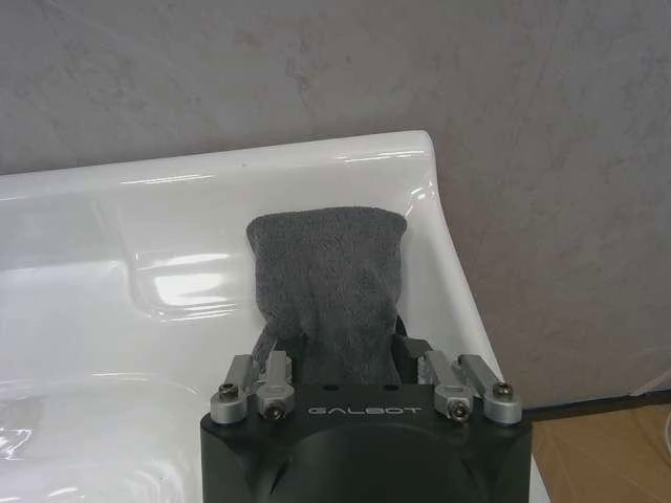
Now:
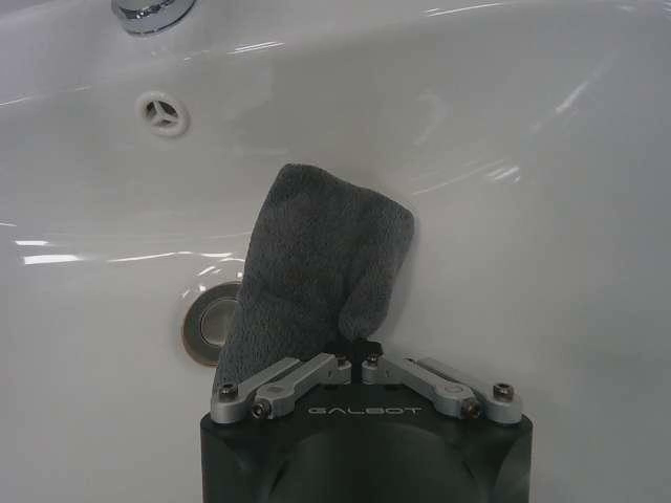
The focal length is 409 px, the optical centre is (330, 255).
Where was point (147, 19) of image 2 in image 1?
out of view
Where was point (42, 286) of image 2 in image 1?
out of view
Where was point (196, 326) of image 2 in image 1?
out of view
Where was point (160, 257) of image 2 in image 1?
out of view
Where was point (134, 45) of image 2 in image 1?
out of view
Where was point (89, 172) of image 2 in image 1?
out of view
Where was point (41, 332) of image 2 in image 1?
out of view
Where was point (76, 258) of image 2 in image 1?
out of view
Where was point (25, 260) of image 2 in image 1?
out of view
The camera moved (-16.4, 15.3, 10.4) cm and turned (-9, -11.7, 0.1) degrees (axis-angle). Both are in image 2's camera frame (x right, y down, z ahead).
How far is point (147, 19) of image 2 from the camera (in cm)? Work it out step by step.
Same point in image 1: out of view, so can't triangulate
Depth by eye ≈ 21.5 cm
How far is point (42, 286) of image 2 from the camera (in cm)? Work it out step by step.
Same point in image 1: out of view, so can't triangulate
Depth by eye ≈ 28.3 cm
